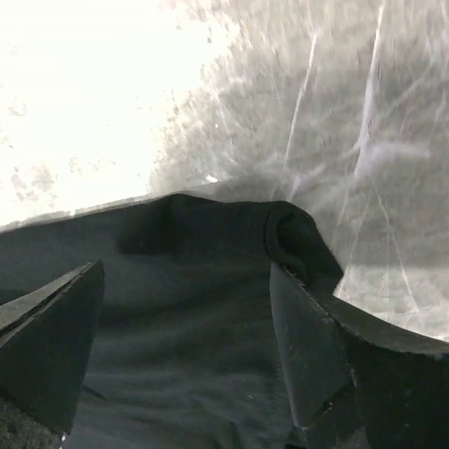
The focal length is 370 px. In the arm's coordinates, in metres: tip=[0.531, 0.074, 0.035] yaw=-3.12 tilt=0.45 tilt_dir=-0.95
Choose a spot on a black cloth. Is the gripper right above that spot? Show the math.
Black cloth: pixel (185, 369)
Where the gripper would land: (193, 252)
Offset right in the picture ≈ -0.005 m
Offset up in the picture ≈ -0.073 m
Picture right, in the arm's axes = (cos(yaw), sin(yaw)) = (cos(-3.12), sin(-3.12)) = (-1.000, -0.022)
Picture up, in the arm's axes = (-sin(yaw), cos(yaw)) = (0.022, -1.000)
Move = offset right × picture right + offset up × picture up = -0.005 × (-1.000, -0.022) + (-0.073) × (0.022, -1.000) = (0.003, 0.073) m
Target = tip + move = (0.531, 0.074) + (0.003, 0.073) = (0.534, 0.147) m
Length of the move = √(0.003² + 0.073²) = 0.073 m
Lined up (within 0.02 m)? 0.073 ≥ 0.02, so no
